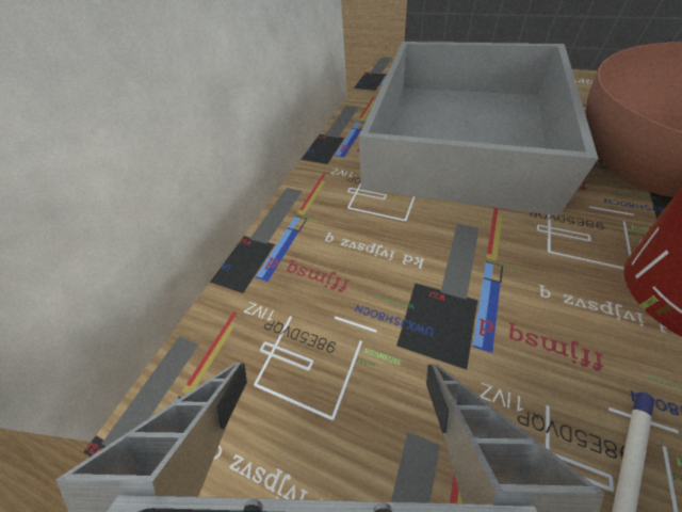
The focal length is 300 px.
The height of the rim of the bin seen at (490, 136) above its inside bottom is 0.053 m.
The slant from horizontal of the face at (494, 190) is 90 deg.
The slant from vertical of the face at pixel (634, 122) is 3 deg.
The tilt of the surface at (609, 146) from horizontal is 62 deg.
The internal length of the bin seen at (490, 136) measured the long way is 0.197 m.
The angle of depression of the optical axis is 53 deg.
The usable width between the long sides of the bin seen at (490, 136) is 0.166 m.
